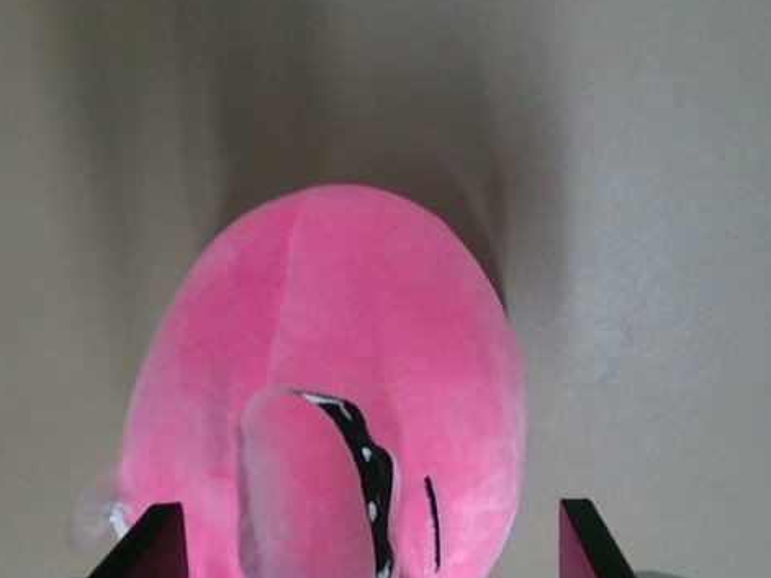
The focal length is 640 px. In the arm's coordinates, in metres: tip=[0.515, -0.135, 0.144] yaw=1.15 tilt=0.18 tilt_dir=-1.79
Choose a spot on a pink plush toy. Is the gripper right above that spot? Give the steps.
Pink plush toy: at (329, 400)
Going straight down, the gripper lands at: (372, 511)
Gap right in the picture ≈ -0.011 m
Gap up in the picture ≈ 0.029 m
Picture right, in the arm's axes = (cos(yaw), sin(yaw)) = (cos(1.15), sin(1.15)) = (0.408, 0.913)
Picture up, in the arm's axes = (-sin(yaw), cos(yaw)) = (-0.913, 0.408)
Move = gap right * picture right + gap up * picture up = -0.011 * (0.408, 0.913) + 0.029 * (-0.913, 0.408) = (-0.031, 0.002) m
Target = tip + move = (0.515, -0.135) + (-0.031, 0.002) = (0.484, -0.133) m
Length of the move = sqrt((-0.031)^2 + 0.002^2) = 0.031 m
Lined up (within 0.02 m)? 0.031 >= 0.02, so no
